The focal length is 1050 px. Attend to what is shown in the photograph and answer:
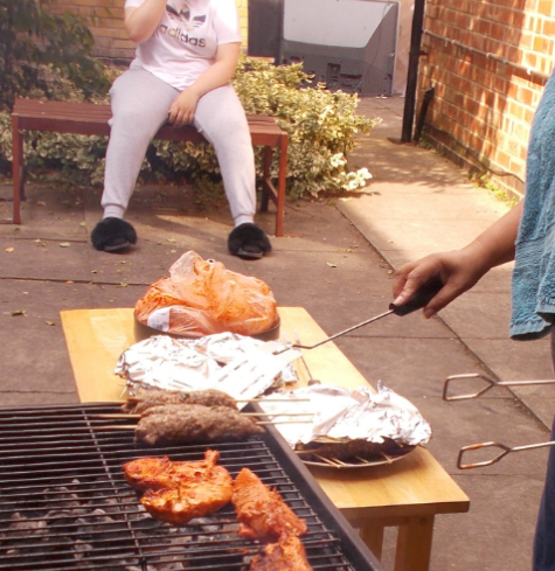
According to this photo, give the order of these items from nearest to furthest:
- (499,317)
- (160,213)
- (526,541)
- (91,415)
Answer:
1. (91,415)
2. (526,541)
3. (499,317)
4. (160,213)

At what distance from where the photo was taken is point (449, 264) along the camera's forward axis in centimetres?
216

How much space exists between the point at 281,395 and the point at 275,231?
4.16 m

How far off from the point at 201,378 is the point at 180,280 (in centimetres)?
60

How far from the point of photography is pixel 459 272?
2.15m

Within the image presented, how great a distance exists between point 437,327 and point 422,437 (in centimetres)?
302

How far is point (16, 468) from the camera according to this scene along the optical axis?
2.23 metres

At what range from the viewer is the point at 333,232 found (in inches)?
275

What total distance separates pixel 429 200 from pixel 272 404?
5351mm

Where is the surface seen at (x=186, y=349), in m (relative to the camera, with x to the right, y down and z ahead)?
(-0.25, 0.18, 2.93)

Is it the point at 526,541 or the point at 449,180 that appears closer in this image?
the point at 526,541

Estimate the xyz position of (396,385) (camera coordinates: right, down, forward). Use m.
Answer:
(0.53, 0.44, 4.61)

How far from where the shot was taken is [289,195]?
25.7ft

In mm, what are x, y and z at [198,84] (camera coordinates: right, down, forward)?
(-475, -1214, 6390)

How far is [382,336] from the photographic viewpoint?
5295 mm

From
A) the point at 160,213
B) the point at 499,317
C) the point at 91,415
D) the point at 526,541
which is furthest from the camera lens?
the point at 160,213

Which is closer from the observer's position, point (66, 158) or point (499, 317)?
point (499, 317)

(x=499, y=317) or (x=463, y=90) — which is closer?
(x=499, y=317)

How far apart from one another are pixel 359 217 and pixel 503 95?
5.50 feet

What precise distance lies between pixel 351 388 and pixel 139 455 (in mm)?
762

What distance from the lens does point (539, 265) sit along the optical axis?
1850mm

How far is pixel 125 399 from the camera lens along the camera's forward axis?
261 centimetres

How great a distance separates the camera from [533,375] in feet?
16.0
